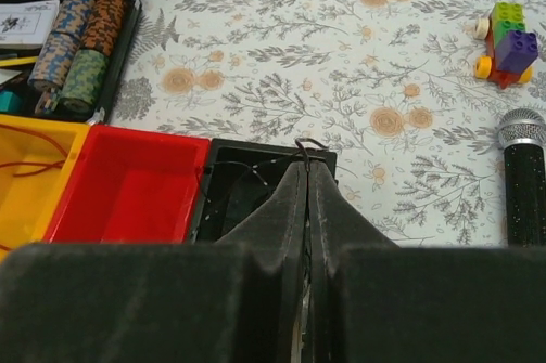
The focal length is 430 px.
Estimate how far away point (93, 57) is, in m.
0.50
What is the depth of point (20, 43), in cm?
53.0
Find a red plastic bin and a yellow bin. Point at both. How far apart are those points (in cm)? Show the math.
Red plastic bin: at (132, 184), depth ≈ 46.3 cm
Yellow bin: at (10, 208), depth ≈ 45.1 cm
Gap across the image ≈ 13.0 cm
Depth gap = 46.3 − 45.1 = 1.2 cm
Distance = √(gap across the image² + depth gap²) = √(13.0² + 1.2²) = 13.1 cm
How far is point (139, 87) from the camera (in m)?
0.53
